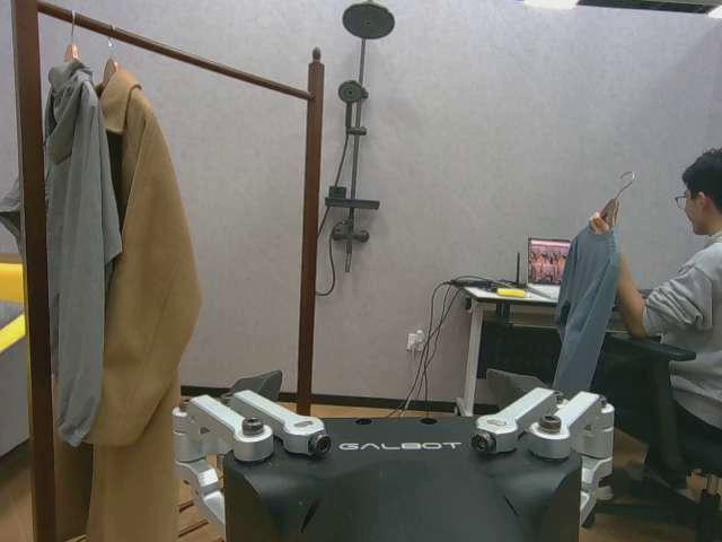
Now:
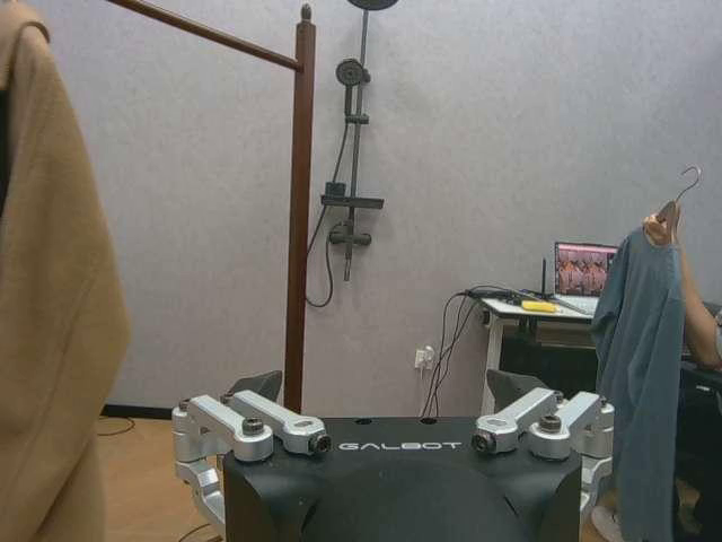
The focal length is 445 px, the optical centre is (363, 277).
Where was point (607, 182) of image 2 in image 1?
[575, 185]
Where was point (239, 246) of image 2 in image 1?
[253, 242]
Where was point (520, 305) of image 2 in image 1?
[496, 291]
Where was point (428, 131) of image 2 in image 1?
[418, 141]
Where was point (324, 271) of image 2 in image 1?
[327, 263]
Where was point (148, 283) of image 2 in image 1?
hidden
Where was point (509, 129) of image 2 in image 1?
[489, 139]
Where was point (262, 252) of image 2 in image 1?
[273, 247]
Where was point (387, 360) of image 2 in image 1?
[383, 342]
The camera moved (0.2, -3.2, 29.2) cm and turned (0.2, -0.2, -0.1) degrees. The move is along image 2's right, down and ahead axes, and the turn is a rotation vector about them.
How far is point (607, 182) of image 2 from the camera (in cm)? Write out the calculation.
Same point in image 1: (575, 185)
Lens distortion: small
Without the rotation = (575, 185) rotated by (-0.2, 0.2, 0.1) degrees = (577, 187)
Disparity in x = 577 - 607 = -30 px
Pixels from centre = 577 - 363 = 214 px
Depth = (focal length · move right - pixels from centre · move ahead) / disparity = (445 · 0.2 - 214 · 29.2) / (-30) = (89 - 6248.8) / (-30) = -6159.8 / (-30) = 205.3 cm
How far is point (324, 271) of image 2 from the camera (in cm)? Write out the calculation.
Same point in image 1: (327, 263)
Lens distortion: small
Without the rotation = (327, 263) rotated by (-0.2, 0.2, 0.1) degrees = (329, 264)
Disparity in y = 264 - 271 = -7 px, too small to triangulate
Depth ≈ 208.1 cm
